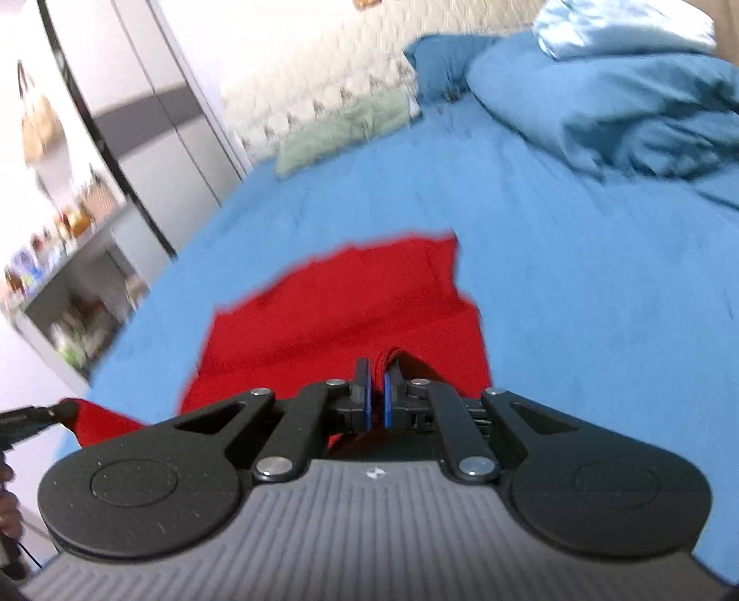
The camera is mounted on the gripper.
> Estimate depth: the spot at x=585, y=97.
Depth: 39.8 cm.
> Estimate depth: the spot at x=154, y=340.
Depth: 65.8 cm.
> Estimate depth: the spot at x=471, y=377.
Depth: 31.2 cm.
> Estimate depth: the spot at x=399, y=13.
Depth: 116.3 cm.
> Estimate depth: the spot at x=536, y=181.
Depth: 52.3 cm.
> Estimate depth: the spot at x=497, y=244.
Depth: 45.7 cm.
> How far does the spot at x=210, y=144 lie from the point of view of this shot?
Depth: 159.8 cm.
